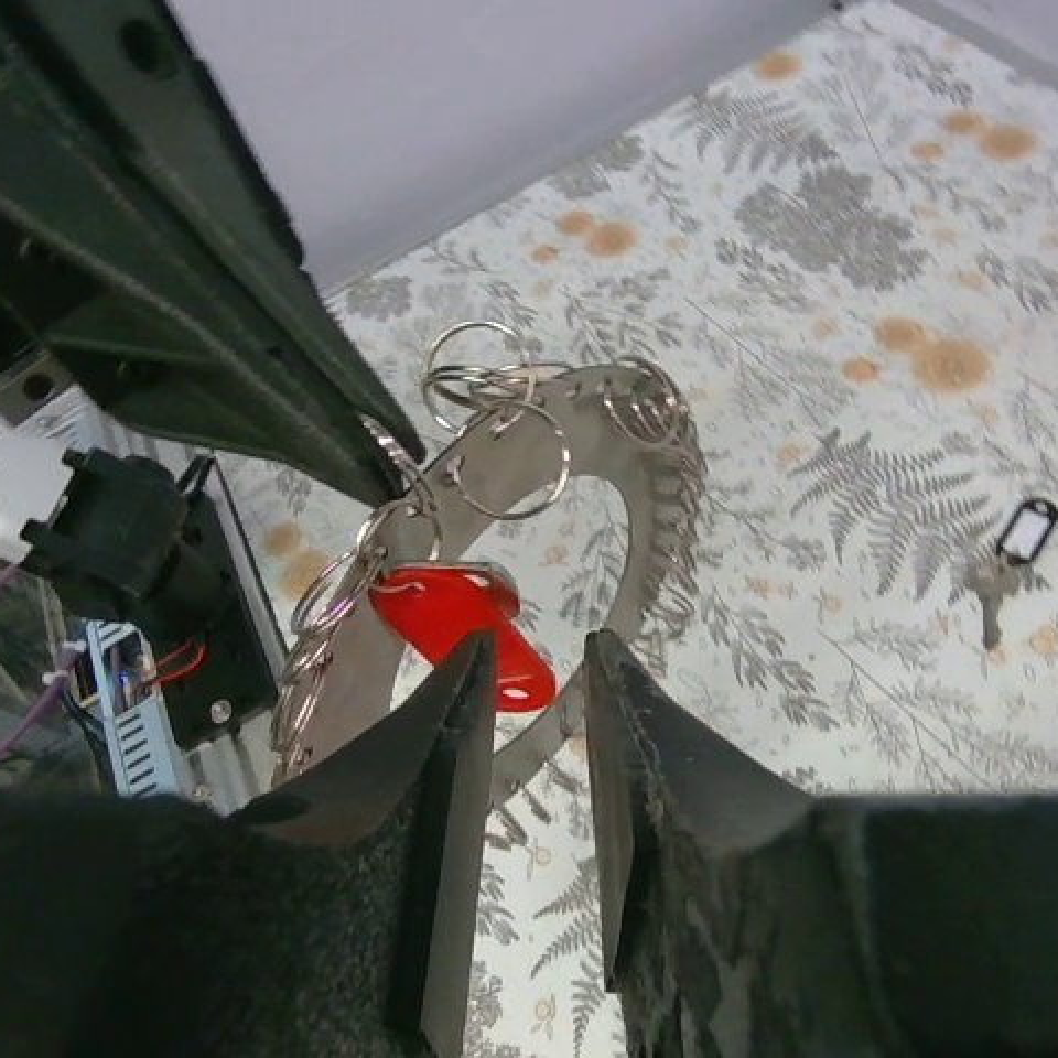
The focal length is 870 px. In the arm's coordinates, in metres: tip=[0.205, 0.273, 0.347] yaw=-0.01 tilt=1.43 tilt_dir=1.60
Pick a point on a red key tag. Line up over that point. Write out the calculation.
Red key tag: at (433, 605)
Going straight down, the gripper lands at: (718, 922)
Error right in the image ≈ -0.022 m
Error up in the image ≈ 0.013 m
Image right, in the arm's axes = (cos(yaw), sin(yaw)) = (cos(-0.01), sin(-0.01)) = (1.000, -0.010)
Image up, in the arm's axes = (-sin(yaw), cos(yaw)) = (0.010, 1.000)
Move = error right × image right + error up × image up = -0.022 × (1.000, -0.010) + 0.013 × (0.010, 1.000) = (-0.022, 0.013) m
Target = tip + move = (0.205, 0.273) + (-0.022, 0.013) = (0.183, 0.286) m
Distance to move = √((-0.022)² + 0.013²) = 0.026 m
Already lined up (within 0.02 m)? 0.026 ≥ 0.02, so no
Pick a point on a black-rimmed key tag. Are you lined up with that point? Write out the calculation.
Black-rimmed key tag: at (1019, 545)
Going straight down, the gripper lands at: (718, 922)
Error right in the image ≈ 0.187 m
Error up in the image ≈ 0.189 m
Image right, in the arm's axes = (cos(yaw), sin(yaw)) = (cos(-0.01), sin(-0.01)) = (1.000, -0.010)
Image up, in the arm's axes = (-sin(yaw), cos(yaw)) = (0.010, 1.000)
Move = error right × image right + error up × image up = 0.187 × (1.000, -0.010) + 0.189 × (0.010, 1.000) = (0.189, 0.187) m
Target = tip + move = (0.205, 0.273) + (0.189, 0.187) = (0.394, 0.460) m
Distance to move = √(0.189² + 0.187²) = 0.266 m
Lined up (within 0.02 m)? 0.266 ≥ 0.02, so no
